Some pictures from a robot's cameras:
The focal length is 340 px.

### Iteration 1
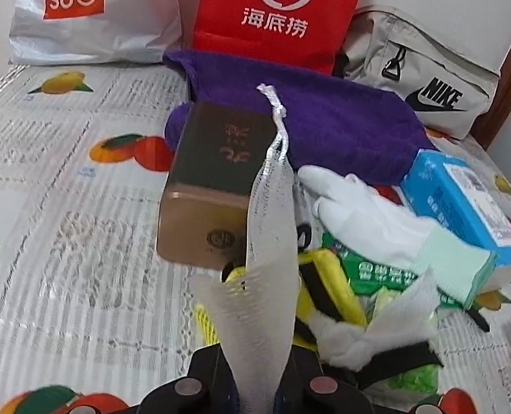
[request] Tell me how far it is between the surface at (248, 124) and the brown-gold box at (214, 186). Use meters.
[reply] 0.083 m

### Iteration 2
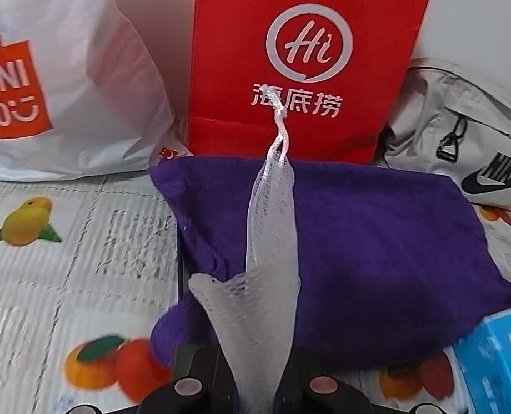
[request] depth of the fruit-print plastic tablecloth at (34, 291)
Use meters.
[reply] 0.238 m
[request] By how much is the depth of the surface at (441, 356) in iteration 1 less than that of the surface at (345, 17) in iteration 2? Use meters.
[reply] 0.059 m

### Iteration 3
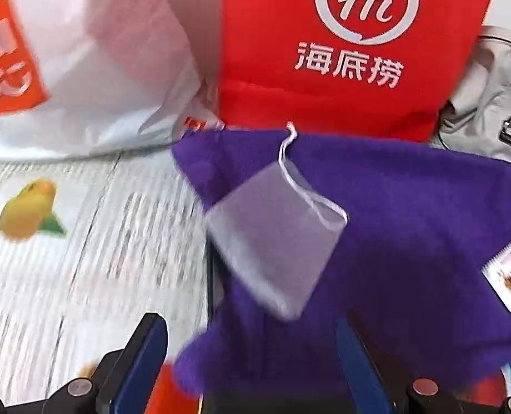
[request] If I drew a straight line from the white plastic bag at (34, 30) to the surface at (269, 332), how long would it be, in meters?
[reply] 0.243 m
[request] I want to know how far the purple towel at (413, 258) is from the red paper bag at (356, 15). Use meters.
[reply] 0.205 m
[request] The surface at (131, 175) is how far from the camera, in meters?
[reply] 0.281 m
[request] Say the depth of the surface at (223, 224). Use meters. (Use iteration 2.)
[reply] 0.324 m

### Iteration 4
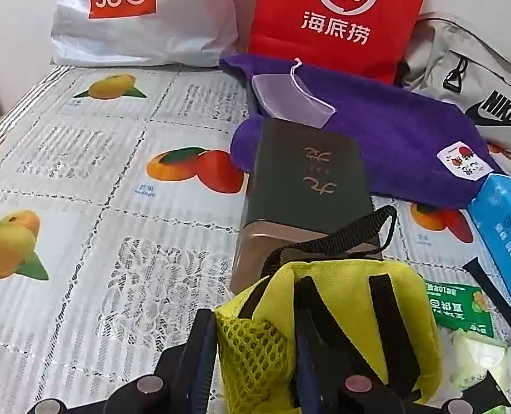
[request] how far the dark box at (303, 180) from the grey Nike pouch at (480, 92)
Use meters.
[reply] 0.452 m
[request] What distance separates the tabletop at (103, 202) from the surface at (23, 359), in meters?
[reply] 0.129 m
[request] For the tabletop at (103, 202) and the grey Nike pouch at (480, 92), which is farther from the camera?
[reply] The grey Nike pouch
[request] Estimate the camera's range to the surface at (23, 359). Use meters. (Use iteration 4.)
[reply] 0.147 m

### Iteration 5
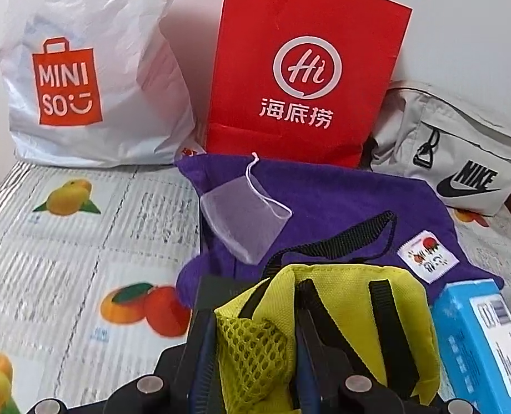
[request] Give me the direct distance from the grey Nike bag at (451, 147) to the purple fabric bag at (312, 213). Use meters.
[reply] 0.254 m
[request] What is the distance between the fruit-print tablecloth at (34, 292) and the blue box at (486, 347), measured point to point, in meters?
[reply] 0.432 m
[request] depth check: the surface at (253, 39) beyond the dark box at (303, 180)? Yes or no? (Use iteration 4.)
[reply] Yes
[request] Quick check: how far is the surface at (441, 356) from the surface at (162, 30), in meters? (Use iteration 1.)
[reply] 0.497 m
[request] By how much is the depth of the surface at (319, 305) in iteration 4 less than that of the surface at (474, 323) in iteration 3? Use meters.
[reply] 0.105 m
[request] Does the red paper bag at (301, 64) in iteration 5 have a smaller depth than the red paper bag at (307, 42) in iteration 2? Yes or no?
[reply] No
